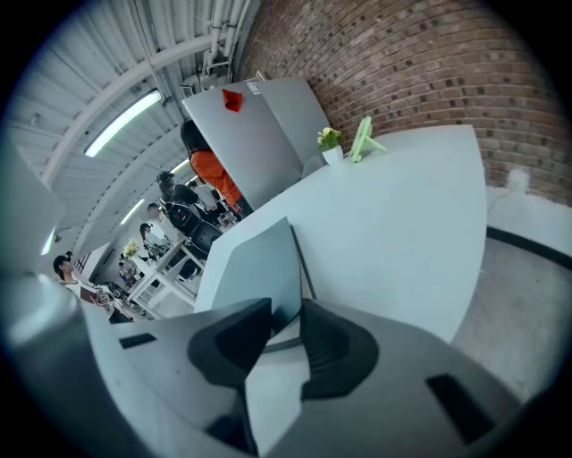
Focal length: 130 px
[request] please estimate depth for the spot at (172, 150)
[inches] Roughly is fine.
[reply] About 112 in from the camera.
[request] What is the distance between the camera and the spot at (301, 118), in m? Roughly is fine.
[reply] About 0.92 m from the camera.
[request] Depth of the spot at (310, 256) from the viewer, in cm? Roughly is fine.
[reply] Maybe 19 cm.
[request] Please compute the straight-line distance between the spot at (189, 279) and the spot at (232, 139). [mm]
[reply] I'd say 2965 mm.
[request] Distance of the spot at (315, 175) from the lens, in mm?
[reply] Roughly 556 mm from the viewpoint.
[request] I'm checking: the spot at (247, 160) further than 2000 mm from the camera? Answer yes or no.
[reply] No
